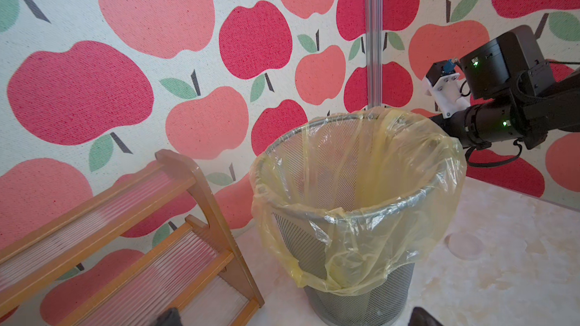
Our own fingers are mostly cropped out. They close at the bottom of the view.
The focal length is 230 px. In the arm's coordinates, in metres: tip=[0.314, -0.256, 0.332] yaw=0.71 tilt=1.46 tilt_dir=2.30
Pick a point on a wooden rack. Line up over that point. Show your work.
Wooden rack: at (198, 184)
Where the gripper would land: below the picture
Offset right in the picture ≈ -0.130 m
Offset up in the picture ≈ 0.189 m
Picture right, in the arm's axes = (cos(yaw), sin(yaw)) = (cos(0.71), sin(0.71)) = (0.758, 0.652)
Picture up, in the arm's axes = (-sin(yaw), cos(yaw)) = (-0.652, 0.758)
Move = offset right × picture right + offset up × picture up = -0.130 × (0.758, 0.652) + 0.189 × (-0.652, 0.758) = (-0.222, 0.059) m
New position = tip + move = (0.314, -0.256) + (-0.222, 0.059) = (0.092, -0.197) m
Length of the move = √((-0.222)² + 0.059²) = 0.230 m
Lined up before moving (within 0.02 m)? 0.230 ≥ 0.02, so no
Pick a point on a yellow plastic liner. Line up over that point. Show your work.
Yellow plastic liner: at (359, 184)
Where the gripper would land: below the picture
Offset right in the picture ≈ 0.088 m
Offset up in the picture ≈ 0.308 m
Picture right, in the arm's axes = (cos(yaw), sin(yaw)) = (cos(0.71), sin(0.71)) = (0.758, 0.652)
Picture up, in the arm's axes = (-sin(yaw), cos(yaw)) = (-0.652, 0.758)
Move = offset right × picture right + offset up × picture up = 0.088 × (0.758, 0.652) + 0.308 × (-0.652, 0.758) = (-0.134, 0.291) m
New position = tip + move = (0.314, -0.256) + (-0.134, 0.291) = (0.180, 0.035) m
Length of the move = √((-0.134)² + 0.291²) = 0.320 m
Lined up before moving (within 0.02 m)? 0.320 ≥ 0.02, so no
